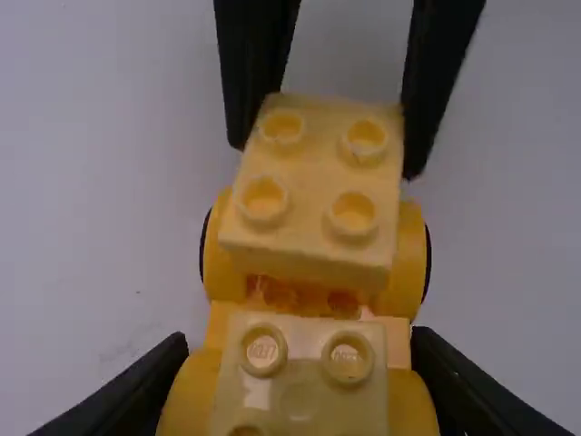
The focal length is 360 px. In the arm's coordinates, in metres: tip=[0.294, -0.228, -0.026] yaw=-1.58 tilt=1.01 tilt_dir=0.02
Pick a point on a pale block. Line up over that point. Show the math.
Pale block: pixel (309, 191)
Spot straight below the gripper: (300, 350)
Gap right in the image ≈ 0.004 m
Gap up in the image ≈ 0.020 m
Image right, in the arm's axes = (cos(yaw), sin(yaw)) = (cos(-1.58), sin(-1.58)) = (-0.009, -1.000)
Image up, in the arm's axes = (-sin(yaw), cos(yaw)) = (1.000, -0.009)
Move = gap right · image right + gap up · image up = 0.004 · (-0.009, -1.000) + 0.020 · (1.000, -0.009) = (0.020, -0.004) m
Target = tip + move = (0.294, -0.228) + (0.020, -0.004) = (0.314, -0.232) m
Distance to move = √(0.020² + (-0.004)²) = 0.02040 m
Lined up to begin with (within 0.02 m)? 0.02040 ≥ 0.02, so no
